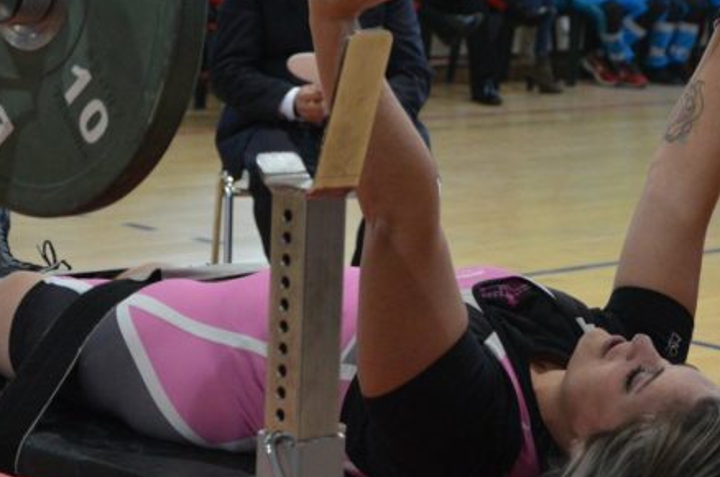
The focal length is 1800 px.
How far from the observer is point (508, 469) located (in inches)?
82.8

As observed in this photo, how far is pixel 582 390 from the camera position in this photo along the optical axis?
6.99ft

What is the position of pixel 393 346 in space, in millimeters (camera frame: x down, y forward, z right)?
(118, 1993, 37)

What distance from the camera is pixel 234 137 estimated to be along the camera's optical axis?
169 inches

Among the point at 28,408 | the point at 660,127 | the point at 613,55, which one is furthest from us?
the point at 613,55

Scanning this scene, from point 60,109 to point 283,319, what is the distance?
12.6 inches

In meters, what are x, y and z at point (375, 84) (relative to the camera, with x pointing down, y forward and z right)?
(-0.15, 1.73, 0.01)

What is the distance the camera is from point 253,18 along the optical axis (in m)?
4.21

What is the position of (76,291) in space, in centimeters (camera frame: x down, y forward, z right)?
(7, 252, -39)

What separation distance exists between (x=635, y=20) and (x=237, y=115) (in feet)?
22.4

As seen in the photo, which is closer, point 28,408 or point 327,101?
point 327,101

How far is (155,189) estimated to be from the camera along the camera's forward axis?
21.6 feet

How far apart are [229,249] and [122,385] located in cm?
179

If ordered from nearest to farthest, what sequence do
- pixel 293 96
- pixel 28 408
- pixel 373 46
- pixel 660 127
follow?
pixel 373 46
pixel 28 408
pixel 293 96
pixel 660 127

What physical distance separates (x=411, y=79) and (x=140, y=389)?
214cm

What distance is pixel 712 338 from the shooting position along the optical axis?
4.35m

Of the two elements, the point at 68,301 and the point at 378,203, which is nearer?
the point at 378,203

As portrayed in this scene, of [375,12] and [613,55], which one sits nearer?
[375,12]

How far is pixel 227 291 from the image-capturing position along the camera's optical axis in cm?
239

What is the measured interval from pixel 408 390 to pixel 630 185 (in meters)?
5.02

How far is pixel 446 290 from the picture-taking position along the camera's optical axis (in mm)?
2002

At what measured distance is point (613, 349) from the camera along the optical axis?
2166mm

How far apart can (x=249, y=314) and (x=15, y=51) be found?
55 cm
